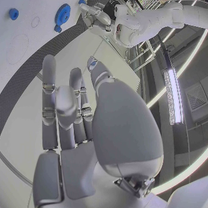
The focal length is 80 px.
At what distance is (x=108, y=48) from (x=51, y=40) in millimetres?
1261

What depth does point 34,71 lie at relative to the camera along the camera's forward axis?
0.239 m

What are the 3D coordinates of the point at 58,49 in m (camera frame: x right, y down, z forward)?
(-0.254, -0.241, 0.355)

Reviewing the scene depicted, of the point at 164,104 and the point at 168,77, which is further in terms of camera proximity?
the point at 164,104

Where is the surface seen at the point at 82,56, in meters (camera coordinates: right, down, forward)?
(-0.355, -0.617, 1.159)

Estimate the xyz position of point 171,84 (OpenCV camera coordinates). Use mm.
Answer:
(560, -115, 511)

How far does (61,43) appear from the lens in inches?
13.20

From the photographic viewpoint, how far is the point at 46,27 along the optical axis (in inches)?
5.49

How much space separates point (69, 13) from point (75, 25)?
19.2 cm

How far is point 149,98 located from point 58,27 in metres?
2.789

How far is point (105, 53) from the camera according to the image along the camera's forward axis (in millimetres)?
1304

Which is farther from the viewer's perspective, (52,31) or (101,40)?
(101,40)

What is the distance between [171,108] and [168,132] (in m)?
1.853

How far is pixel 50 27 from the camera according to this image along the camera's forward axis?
16.0cm

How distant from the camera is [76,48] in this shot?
1045 millimetres

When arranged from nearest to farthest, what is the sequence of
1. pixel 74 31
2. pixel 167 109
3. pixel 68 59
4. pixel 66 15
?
pixel 66 15 → pixel 74 31 → pixel 68 59 → pixel 167 109

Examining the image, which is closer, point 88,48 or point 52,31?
point 52,31

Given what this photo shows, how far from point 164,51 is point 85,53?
3.734ft

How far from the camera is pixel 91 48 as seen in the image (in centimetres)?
125.2

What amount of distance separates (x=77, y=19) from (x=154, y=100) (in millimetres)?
1710

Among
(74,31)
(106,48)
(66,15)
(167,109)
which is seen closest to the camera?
(66,15)

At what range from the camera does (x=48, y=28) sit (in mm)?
150

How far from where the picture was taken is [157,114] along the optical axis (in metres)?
2.173
